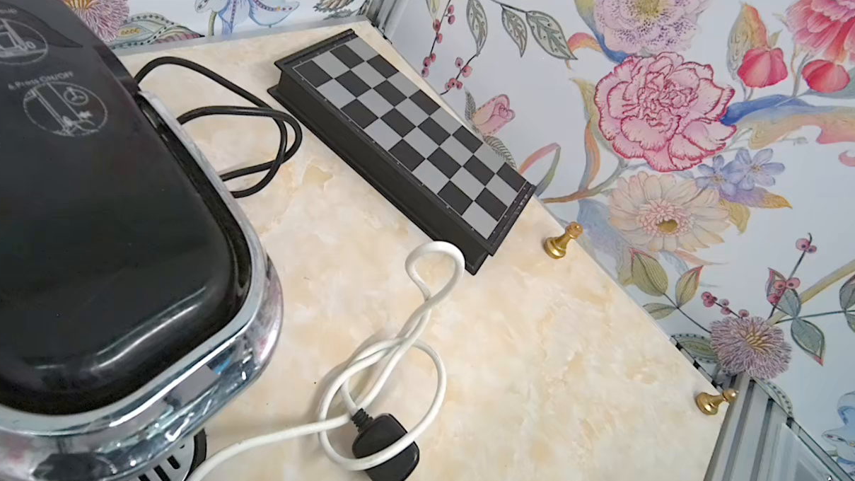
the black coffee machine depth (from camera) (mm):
122
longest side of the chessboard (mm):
315
